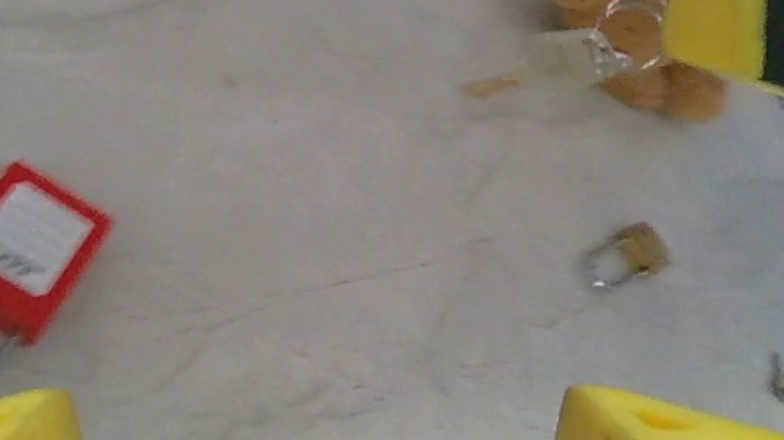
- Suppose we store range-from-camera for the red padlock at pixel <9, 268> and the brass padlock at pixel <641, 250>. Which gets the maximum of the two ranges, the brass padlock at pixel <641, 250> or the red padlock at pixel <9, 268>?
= the brass padlock
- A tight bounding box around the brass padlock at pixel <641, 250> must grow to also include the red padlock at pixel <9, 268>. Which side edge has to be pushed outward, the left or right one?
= left
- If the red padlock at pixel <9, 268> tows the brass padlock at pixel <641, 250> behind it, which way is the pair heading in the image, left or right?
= left
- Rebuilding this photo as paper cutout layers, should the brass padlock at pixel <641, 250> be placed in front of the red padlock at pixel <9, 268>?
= no
